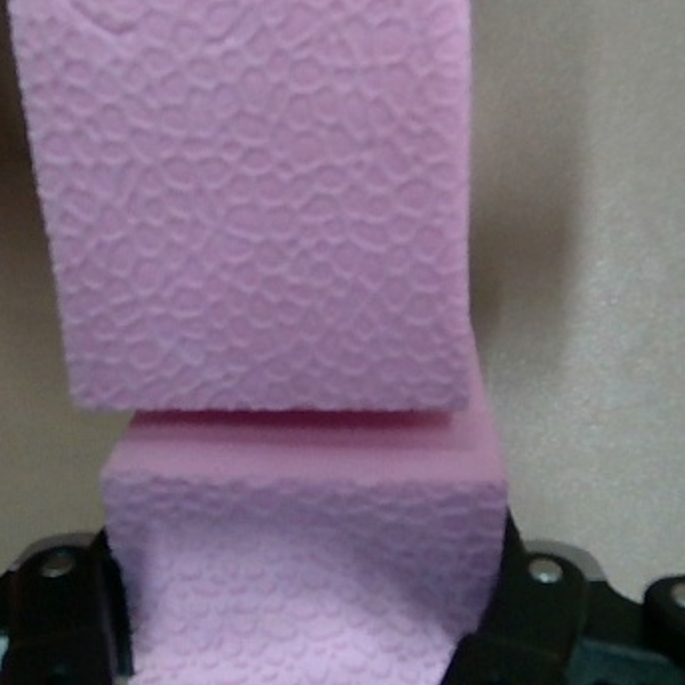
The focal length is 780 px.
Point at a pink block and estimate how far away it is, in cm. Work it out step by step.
Pixel: (252, 142)
Endpoints: (42, 205), (467, 188)
Apparent size = √((467 − 42)² + (205 − 188)²) = 425 px
Actual size ≈ 5.9 cm
Distance from the camera = focal length × actual size / apparent size = 780 × 5.9 / 425 = 10.8 cm
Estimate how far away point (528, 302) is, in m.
0.165
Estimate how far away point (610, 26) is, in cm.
15.0
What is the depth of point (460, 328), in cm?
10.7
